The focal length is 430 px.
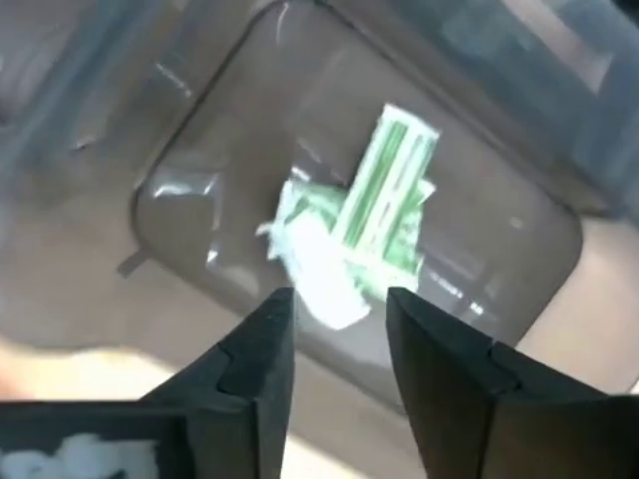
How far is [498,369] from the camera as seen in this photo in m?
0.066

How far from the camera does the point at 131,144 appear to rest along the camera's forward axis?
164 millimetres

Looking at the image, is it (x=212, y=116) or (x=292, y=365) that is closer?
(x=292, y=365)

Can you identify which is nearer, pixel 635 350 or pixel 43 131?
pixel 43 131

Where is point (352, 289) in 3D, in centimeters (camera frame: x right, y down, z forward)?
(1.3, 2.0, 17.7)

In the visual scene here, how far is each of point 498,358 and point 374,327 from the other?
124 mm

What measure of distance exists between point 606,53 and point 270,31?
125mm

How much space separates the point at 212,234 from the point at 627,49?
0.171 metres

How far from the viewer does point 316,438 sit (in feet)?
0.647

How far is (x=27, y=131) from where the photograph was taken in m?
0.158

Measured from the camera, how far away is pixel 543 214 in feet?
0.641

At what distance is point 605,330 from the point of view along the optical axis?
0.694 ft

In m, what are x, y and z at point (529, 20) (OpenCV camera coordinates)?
(0.077, -0.080, 0.159)

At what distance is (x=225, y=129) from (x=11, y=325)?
0.116 metres

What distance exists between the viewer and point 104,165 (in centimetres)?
16.4

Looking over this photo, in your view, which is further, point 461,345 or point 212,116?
point 212,116

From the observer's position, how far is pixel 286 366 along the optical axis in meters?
0.086

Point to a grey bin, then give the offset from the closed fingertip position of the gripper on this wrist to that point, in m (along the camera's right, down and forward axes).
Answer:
[152, 159], offset (-0.073, -0.049, 0.057)
